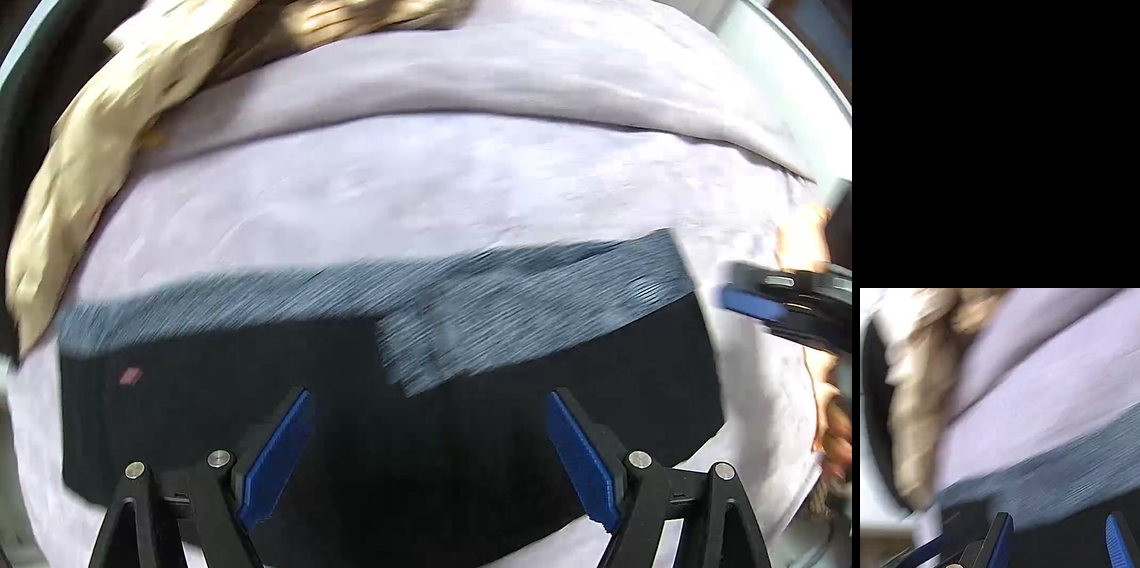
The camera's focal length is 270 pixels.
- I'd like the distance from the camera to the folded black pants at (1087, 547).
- 0.173 meters
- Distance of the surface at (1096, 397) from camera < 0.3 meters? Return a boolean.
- true
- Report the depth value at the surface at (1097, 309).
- 0.219 meters
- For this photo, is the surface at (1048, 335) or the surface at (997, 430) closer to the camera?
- the surface at (1048, 335)
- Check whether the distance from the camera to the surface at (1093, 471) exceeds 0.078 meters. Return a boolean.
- true
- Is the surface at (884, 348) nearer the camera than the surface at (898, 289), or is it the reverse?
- the surface at (898, 289)
